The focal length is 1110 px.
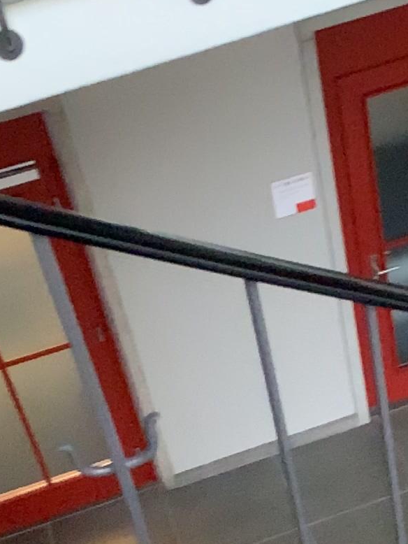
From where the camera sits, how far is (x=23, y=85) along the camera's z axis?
5.92 feet

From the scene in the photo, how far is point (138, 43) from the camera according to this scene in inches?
72.2

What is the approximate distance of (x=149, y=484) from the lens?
1452 mm

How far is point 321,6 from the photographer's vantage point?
1.90 m
